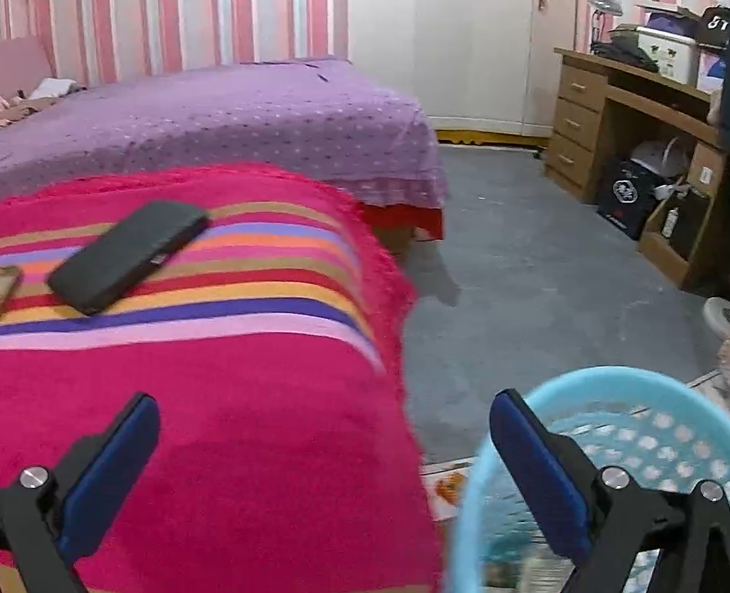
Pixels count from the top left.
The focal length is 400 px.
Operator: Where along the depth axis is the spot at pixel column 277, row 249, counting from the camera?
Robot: 33.1 cm
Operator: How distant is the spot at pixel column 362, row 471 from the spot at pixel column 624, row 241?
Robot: 178.3 cm
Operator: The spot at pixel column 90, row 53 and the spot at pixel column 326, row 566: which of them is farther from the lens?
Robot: the spot at pixel column 90, row 53
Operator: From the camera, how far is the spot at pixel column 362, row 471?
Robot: 19.0 cm
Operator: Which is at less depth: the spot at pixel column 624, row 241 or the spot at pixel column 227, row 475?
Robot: the spot at pixel column 227, row 475
